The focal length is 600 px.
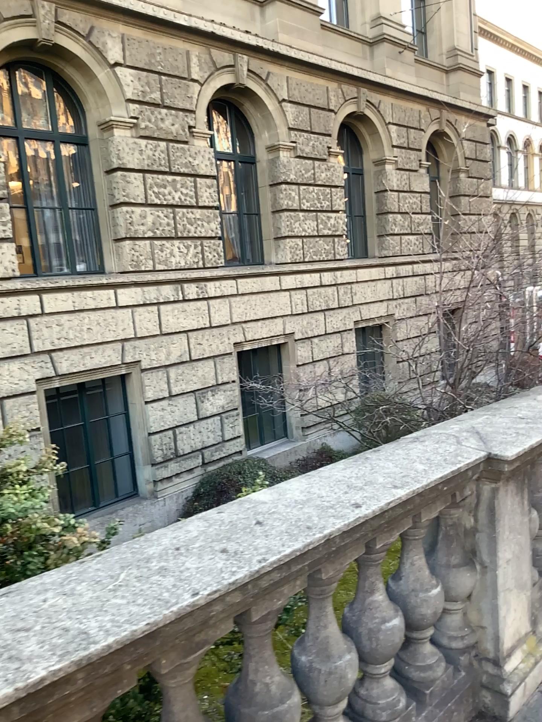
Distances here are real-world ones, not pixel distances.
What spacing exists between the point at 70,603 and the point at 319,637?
867 millimetres

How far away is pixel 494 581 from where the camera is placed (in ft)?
7.38

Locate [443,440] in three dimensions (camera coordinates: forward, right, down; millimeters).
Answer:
(2162, 628, 315)

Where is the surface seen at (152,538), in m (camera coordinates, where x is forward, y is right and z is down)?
(1.36, -0.27, 0.42)

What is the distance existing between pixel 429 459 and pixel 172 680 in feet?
3.47

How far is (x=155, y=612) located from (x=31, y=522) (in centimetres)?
103

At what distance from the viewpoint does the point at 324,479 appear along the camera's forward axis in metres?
1.80

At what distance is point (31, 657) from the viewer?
960 millimetres

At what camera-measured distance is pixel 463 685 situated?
2209 millimetres

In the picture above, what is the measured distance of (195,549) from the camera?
1.30 m

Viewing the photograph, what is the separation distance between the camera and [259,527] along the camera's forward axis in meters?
1.43

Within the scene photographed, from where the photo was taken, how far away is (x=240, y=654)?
6.66 feet

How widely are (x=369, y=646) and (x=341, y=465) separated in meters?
0.57

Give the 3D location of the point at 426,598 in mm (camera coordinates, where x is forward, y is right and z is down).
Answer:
(2082, 546, 855)

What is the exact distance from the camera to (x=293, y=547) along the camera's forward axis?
53.0 inches

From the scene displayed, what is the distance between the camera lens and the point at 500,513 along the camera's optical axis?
2.19 m
